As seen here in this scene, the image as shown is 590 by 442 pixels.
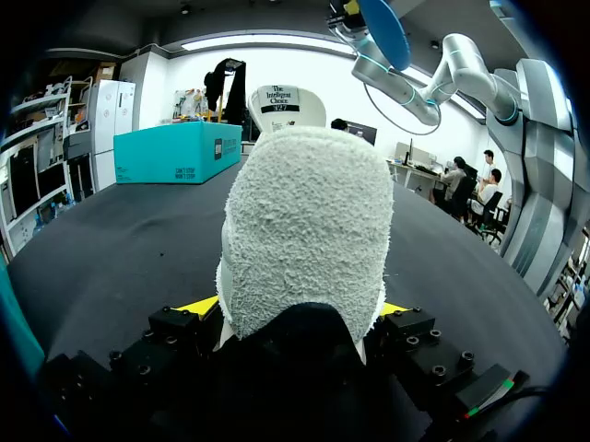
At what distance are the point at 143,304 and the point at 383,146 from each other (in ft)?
11.749

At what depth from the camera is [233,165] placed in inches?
24.15

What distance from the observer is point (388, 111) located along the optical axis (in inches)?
104.97

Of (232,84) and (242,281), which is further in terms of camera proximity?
(232,84)

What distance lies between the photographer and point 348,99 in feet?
8.553

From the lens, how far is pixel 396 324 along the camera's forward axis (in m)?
0.063

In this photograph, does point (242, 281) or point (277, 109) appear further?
point (277, 109)

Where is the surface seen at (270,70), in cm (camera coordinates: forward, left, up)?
(235.3, 36.4, 246.5)

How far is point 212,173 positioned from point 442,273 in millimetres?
506

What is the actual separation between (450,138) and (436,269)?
443.8 cm

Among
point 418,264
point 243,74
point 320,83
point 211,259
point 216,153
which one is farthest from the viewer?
point 320,83

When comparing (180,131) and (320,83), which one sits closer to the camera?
(180,131)

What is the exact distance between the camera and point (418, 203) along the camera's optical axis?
48.6 cm

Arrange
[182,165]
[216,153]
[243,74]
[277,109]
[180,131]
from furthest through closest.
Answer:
1. [243,74]
2. [216,153]
3. [182,165]
4. [180,131]
5. [277,109]

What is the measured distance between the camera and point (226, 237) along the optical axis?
6.4cm

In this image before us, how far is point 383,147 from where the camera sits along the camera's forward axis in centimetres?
293.1

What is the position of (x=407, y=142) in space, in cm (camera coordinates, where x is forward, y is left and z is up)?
(288.2, -206.9, 152.2)

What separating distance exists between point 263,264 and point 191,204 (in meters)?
0.281

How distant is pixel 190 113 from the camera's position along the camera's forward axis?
103.10 inches

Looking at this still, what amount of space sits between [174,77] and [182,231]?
12.890 feet

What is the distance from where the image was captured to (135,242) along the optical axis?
17.4cm

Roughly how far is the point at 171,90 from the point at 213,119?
4.714 feet

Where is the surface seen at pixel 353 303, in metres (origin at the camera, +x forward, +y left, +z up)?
(0.062, -0.021, -0.027)
